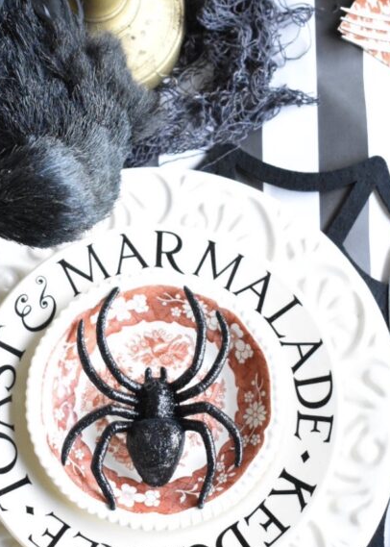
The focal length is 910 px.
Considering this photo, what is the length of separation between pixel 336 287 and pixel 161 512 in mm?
242

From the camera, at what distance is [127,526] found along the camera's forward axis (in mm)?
718

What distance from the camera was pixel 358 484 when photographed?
2.51 ft

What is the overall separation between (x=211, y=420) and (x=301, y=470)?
83mm

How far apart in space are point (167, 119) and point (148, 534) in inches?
14.7

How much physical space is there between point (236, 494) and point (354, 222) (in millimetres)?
284

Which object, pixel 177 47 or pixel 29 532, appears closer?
pixel 29 532

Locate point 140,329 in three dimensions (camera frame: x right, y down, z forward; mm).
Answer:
(-46, 48, 777)

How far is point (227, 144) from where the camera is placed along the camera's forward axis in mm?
865

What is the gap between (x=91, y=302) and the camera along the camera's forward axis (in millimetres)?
760

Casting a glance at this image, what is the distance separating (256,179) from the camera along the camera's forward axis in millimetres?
861

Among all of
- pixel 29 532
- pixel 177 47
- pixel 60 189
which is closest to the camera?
pixel 60 189

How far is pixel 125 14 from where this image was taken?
81 cm

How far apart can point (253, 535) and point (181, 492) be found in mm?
67

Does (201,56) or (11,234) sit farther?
(201,56)

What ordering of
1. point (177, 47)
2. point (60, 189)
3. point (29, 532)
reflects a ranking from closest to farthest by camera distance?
point (60, 189)
point (29, 532)
point (177, 47)

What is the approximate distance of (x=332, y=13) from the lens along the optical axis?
0.90 m

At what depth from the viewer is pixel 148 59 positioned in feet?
2.74

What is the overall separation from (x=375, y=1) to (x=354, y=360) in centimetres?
35

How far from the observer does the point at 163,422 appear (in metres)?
0.73

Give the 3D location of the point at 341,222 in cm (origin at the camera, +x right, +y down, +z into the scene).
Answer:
(14, -5, 85)

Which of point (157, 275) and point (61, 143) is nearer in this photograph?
point (61, 143)

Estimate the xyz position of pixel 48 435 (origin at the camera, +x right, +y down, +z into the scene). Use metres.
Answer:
(-0.12, 0.13, 0.73)
